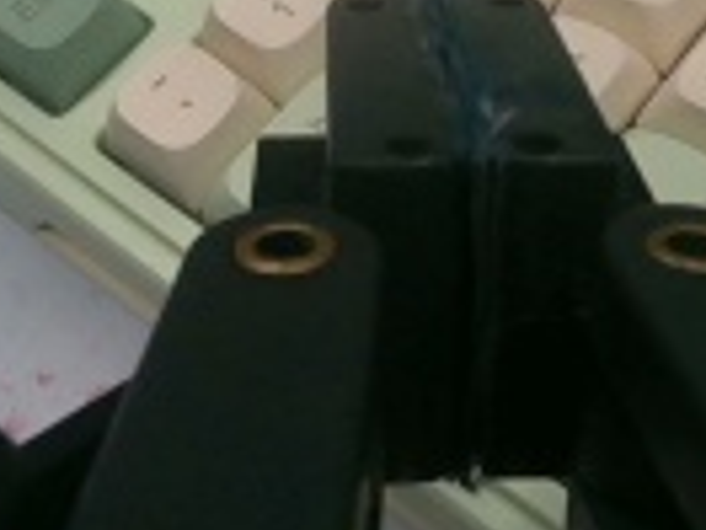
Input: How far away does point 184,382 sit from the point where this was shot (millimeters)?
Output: ~67 mm.
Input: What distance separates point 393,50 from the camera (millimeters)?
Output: ~101 mm.
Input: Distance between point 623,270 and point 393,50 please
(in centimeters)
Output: ~3.4 cm.
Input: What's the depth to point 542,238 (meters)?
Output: ~0.085 m.
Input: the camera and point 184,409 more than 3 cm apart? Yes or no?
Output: Yes.
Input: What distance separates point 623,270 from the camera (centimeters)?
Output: ~7.6 cm.
